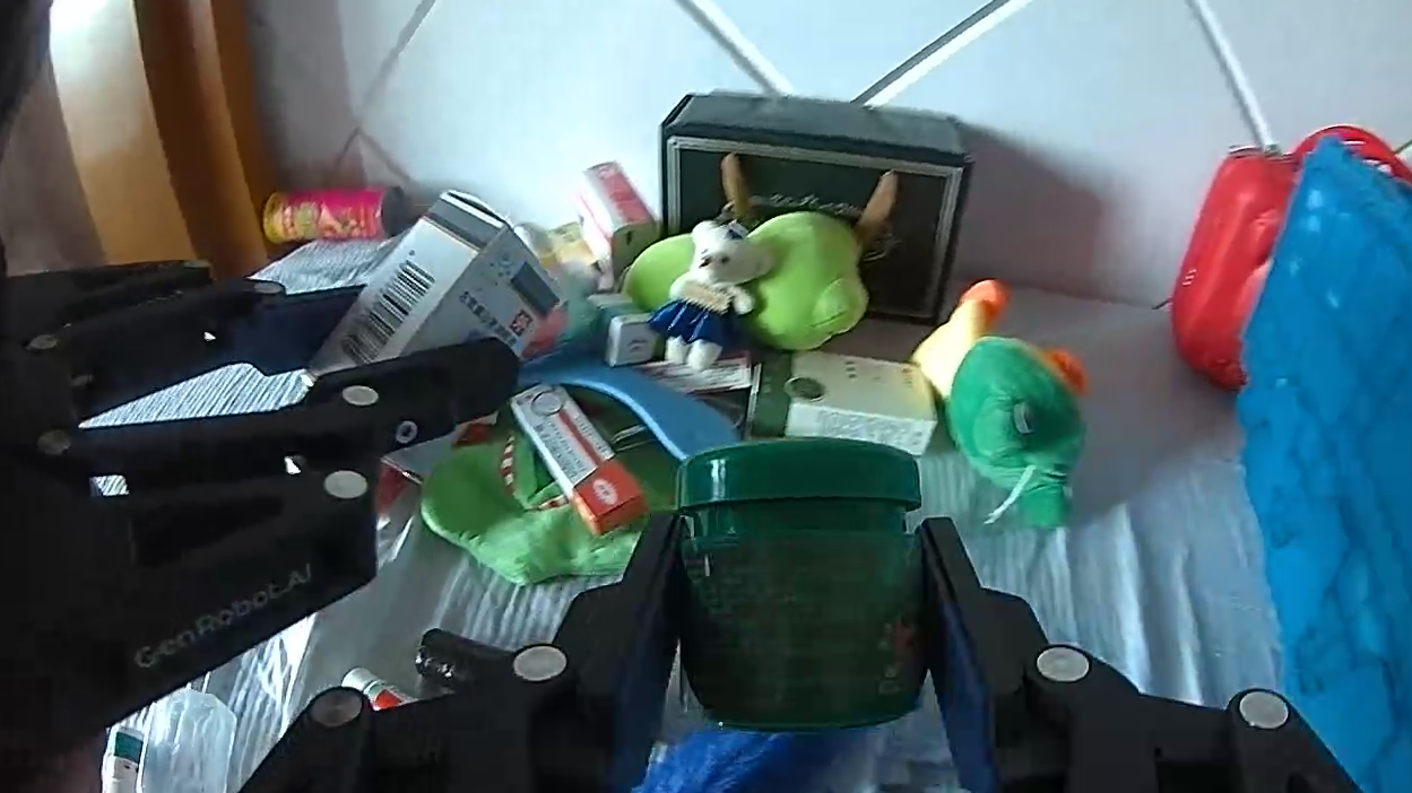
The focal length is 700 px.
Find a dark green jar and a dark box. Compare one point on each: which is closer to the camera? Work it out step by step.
Dark green jar: at (800, 586), depth ≈ 9.1 cm
Dark box: at (813, 180), depth ≈ 60.4 cm
Compare the depths: 9.1 < 60.4
Closer: dark green jar
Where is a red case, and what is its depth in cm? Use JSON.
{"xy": [1226, 268], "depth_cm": 56.8}
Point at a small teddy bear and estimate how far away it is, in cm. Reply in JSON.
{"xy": [709, 293], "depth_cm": 52.7}
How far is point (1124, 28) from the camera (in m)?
0.595
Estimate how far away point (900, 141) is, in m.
0.600
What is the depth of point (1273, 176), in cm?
52.1
